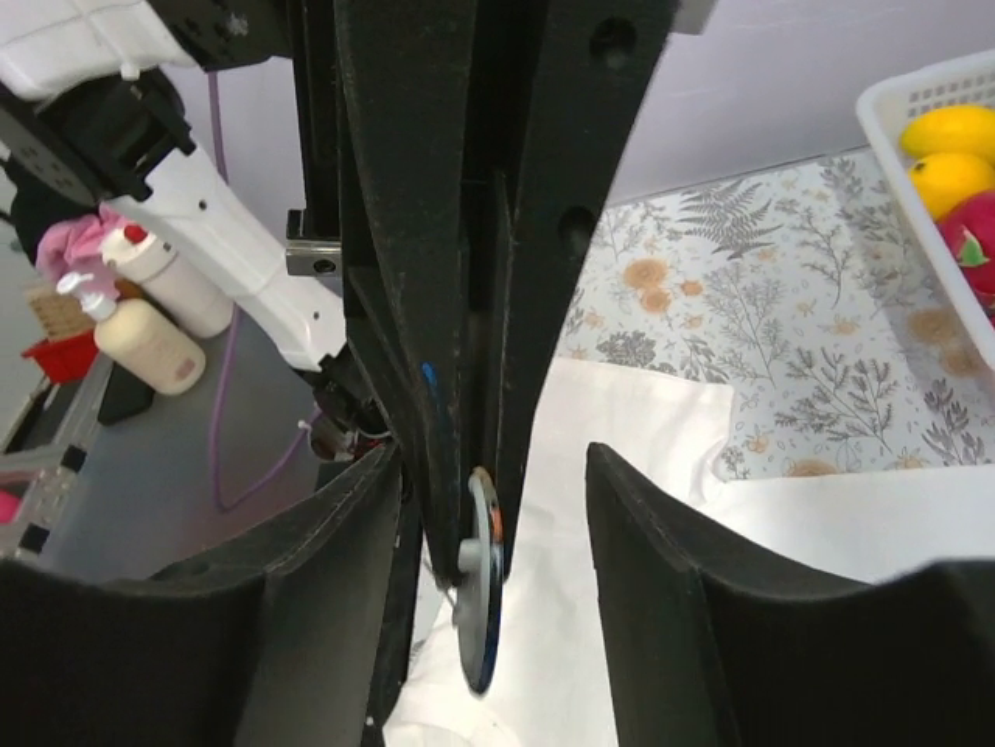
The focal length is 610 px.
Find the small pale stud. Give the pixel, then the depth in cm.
(x=467, y=553), 12 cm

